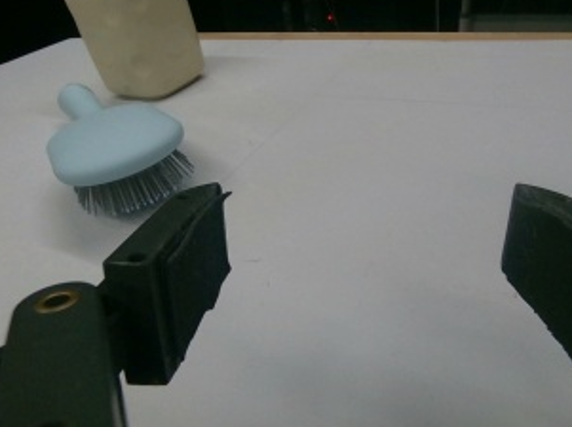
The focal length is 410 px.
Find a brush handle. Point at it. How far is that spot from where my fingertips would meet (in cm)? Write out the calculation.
Where the fingertips would meet: pixel (364, 230), depth: about 11.2 cm
Brush handle: pixel (78, 103), depth: about 32.0 cm
Ahead = object depth - fingertip depth = 32.0 - 11.2 = 20.8 cm
Right of the fingertips: about -20.6 cm
Down from the fingertips: about -8.4 cm
Straight-line distance = sqrt(ahead^2 + right^2 + down^2) = sqrt(20.8^2 + (-20.6)^2 + (-8.4)^2) = 30.5 cm
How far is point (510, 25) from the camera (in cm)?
151.5
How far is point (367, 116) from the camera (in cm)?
30.3
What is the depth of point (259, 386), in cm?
14.5
